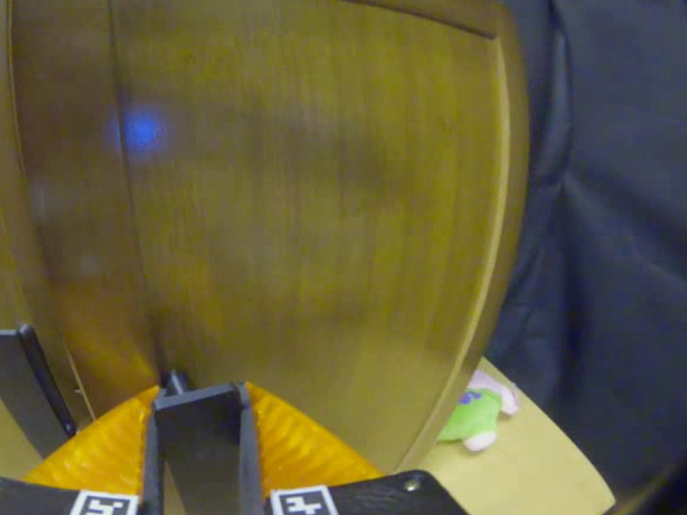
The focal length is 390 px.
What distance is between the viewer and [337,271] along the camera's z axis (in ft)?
0.52

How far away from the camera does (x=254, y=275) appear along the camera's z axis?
0.14 metres

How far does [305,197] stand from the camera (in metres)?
0.14

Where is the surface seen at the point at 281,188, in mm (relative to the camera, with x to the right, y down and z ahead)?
(-21, -27, 129)

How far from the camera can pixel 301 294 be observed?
0.15 metres

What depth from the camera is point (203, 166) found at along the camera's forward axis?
0.11 metres

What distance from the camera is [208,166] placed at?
0.11 m

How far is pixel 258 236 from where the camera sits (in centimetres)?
13.3

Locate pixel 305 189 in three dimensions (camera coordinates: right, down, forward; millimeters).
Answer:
(-13, -27, 134)

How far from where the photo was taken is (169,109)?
0.10m

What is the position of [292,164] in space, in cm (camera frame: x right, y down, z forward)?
(-1.6, -3.6, 12.7)

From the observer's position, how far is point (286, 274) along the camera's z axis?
0.15 m
